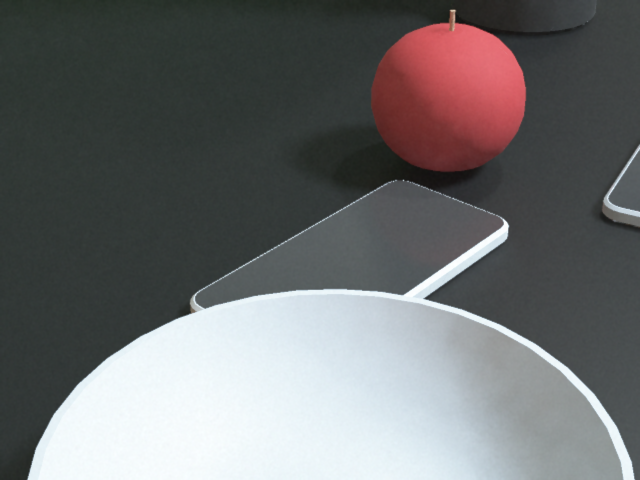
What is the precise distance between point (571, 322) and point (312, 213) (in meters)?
0.142

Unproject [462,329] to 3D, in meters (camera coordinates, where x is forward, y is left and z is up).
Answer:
(0.373, -0.050, -0.031)

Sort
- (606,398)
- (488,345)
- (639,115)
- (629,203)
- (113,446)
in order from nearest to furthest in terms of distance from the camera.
(113,446) < (488,345) < (606,398) < (629,203) < (639,115)

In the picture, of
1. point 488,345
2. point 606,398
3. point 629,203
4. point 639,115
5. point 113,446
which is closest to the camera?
point 113,446

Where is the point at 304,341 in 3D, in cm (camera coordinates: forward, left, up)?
(38.6, 0.6, -3.7)

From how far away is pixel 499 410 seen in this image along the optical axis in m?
0.360

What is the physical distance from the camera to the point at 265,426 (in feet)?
1.228

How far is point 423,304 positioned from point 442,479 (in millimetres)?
61

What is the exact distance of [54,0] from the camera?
0.802 m

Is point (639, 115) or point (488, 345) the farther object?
point (639, 115)

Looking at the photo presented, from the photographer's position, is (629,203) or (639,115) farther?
(639,115)

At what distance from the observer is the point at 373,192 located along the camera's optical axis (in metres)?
0.523

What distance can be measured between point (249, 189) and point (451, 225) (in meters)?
0.110

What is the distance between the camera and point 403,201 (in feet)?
1.688

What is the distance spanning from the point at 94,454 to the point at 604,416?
0.159 meters

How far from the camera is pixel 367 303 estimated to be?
385 millimetres

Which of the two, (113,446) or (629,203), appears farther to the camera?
(629,203)

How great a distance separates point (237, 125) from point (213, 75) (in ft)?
0.253

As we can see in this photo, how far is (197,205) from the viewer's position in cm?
53.0

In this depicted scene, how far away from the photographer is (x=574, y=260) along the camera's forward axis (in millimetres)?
483

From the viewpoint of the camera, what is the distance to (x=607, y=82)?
25.87 inches

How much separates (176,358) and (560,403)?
0.130 meters

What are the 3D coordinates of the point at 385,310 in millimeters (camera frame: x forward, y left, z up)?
(384, -24, -25)
